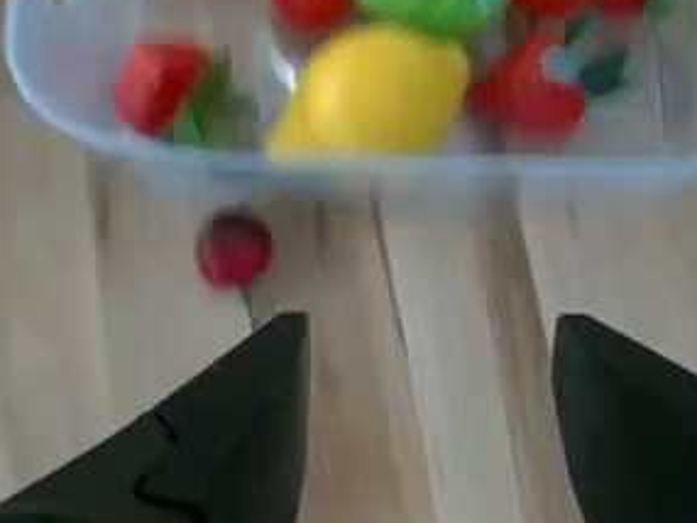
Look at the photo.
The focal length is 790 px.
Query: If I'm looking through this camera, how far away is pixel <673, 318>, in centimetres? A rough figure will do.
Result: 25
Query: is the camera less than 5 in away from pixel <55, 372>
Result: no
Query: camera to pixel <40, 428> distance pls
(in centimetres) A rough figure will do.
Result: 23
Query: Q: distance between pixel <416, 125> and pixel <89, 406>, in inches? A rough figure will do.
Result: 5
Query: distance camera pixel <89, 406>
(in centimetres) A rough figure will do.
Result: 23
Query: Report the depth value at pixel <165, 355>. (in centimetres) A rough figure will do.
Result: 23
